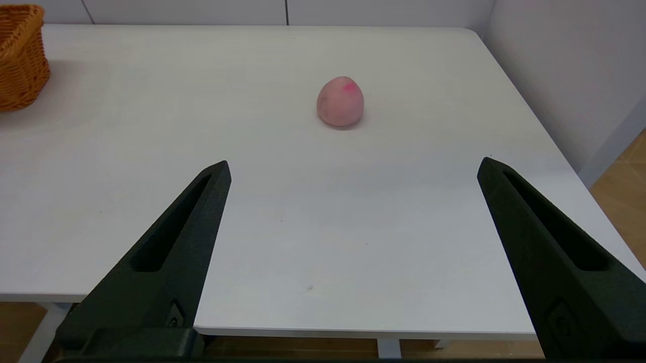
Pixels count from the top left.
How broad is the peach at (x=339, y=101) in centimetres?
6 cm.
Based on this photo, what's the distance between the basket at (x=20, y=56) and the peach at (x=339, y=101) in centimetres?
43 cm.
